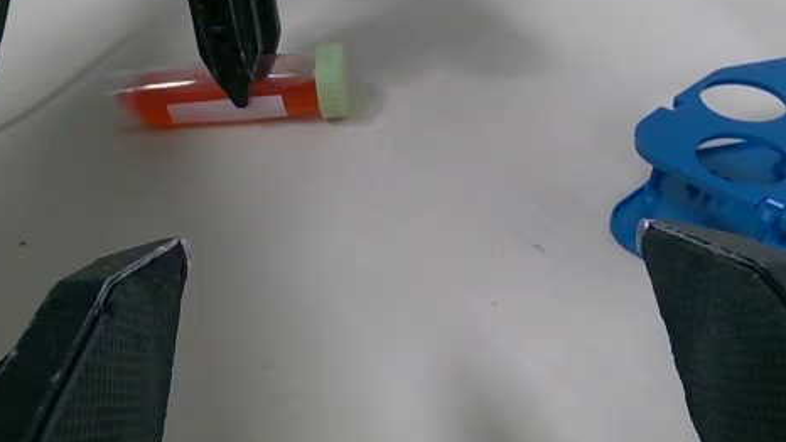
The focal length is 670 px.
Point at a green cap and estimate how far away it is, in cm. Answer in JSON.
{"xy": [331, 70], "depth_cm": 29.9}
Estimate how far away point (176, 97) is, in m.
0.303
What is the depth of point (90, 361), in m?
0.066
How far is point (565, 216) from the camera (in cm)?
26.0
